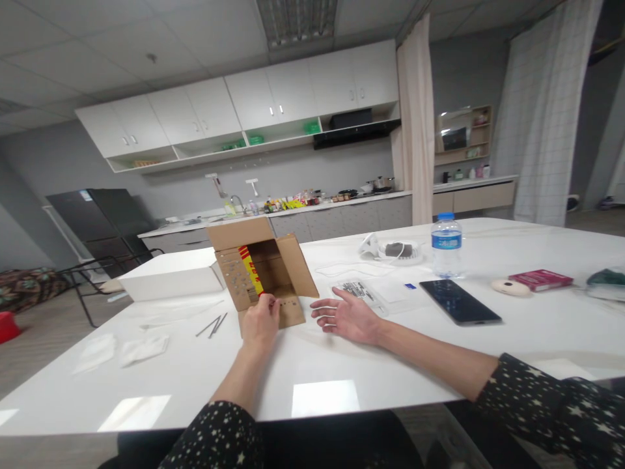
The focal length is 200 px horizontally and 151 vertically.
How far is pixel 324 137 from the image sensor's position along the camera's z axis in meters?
2.217

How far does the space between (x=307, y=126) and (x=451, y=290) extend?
2.480m

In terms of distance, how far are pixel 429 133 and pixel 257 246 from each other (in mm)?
2098

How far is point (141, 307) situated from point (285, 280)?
534 mm

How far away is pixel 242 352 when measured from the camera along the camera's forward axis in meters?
0.346

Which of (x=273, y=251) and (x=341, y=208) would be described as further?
(x=341, y=208)

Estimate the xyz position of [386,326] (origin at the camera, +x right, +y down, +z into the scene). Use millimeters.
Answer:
(125, 206, 345)

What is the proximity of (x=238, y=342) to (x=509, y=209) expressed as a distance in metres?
3.563

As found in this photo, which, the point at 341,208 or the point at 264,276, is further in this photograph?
the point at 341,208

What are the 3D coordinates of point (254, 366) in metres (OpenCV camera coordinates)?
(-0.092, 0.280, 0.316)

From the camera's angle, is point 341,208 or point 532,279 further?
point 341,208

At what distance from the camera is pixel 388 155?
101.99 inches

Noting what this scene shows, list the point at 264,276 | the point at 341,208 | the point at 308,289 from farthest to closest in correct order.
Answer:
the point at 341,208
the point at 264,276
the point at 308,289

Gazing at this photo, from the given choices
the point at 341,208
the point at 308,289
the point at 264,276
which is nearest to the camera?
the point at 308,289

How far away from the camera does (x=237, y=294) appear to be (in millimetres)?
488

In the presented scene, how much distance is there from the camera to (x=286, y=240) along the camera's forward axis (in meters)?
0.472

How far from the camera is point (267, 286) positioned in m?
0.634

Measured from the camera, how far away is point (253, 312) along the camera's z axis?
402 mm

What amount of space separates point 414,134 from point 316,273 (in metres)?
2.142

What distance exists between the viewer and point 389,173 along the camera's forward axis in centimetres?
259.9

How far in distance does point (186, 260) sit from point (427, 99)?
7.552 feet

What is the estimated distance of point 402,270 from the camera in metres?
0.639

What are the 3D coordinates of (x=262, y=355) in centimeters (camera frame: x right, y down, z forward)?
(-8.6, 27.8, 34.3)
